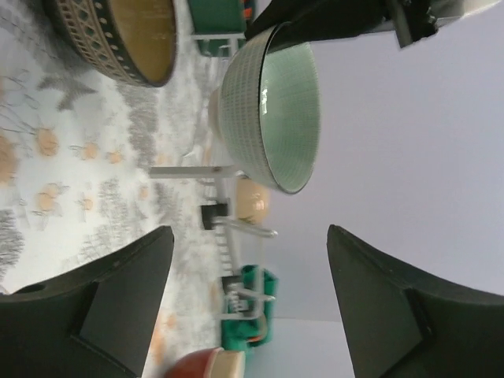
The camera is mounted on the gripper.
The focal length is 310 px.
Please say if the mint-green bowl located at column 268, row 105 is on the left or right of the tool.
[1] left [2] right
2
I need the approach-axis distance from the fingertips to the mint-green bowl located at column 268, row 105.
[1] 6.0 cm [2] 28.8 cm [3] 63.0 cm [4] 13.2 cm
4
